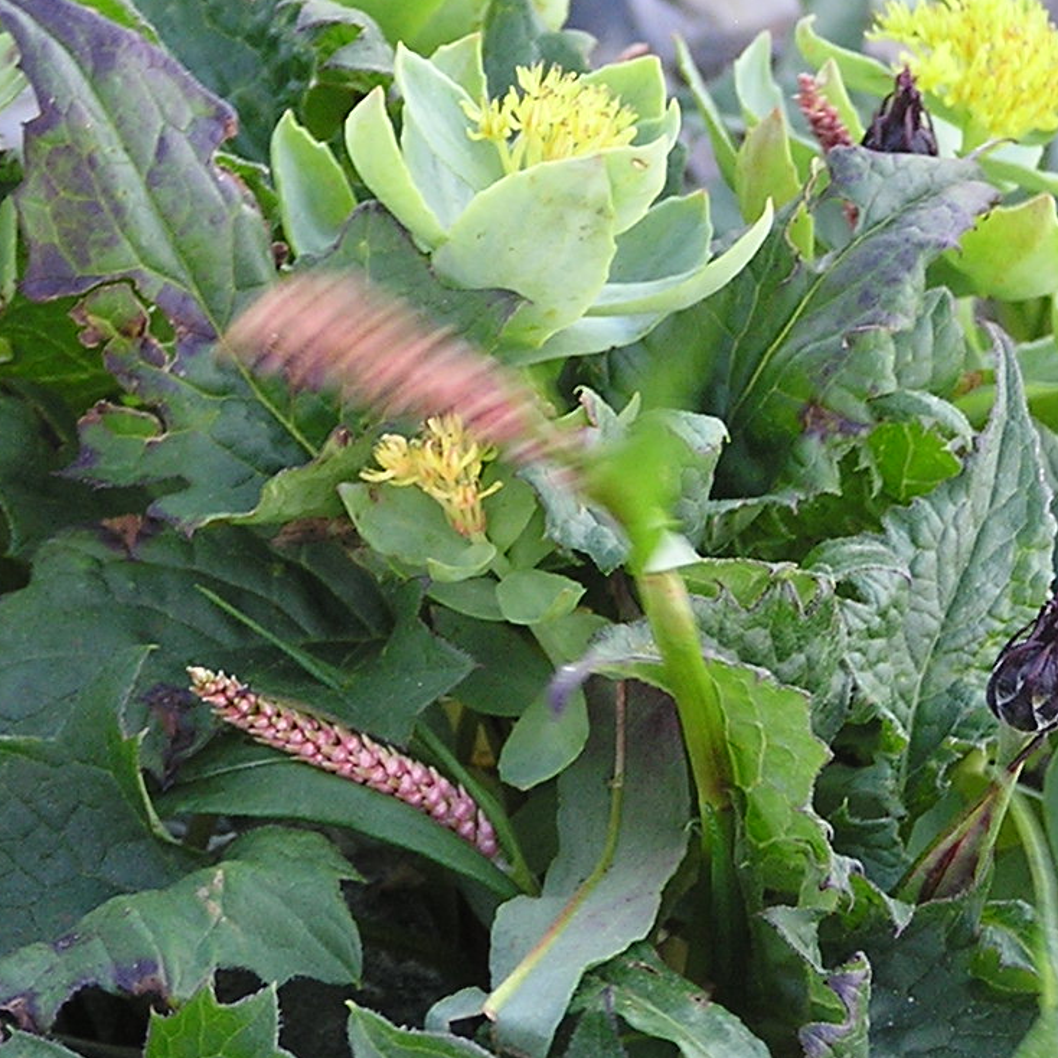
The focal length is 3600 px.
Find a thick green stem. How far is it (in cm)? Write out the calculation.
Location: (699, 753)
Edges: (665, 570), (735, 975)
Span in the image = sqrt((735 - 665)**2 + (975 - 570)**2) = 411 px
Real span ~ 5.2 cm
Depth = focal length * real span / span in the image = 3600 * 5.2 / 411 = 45.5 cm
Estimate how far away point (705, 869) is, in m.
0.474
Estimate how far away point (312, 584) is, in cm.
50.1
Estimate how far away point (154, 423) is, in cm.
48.6
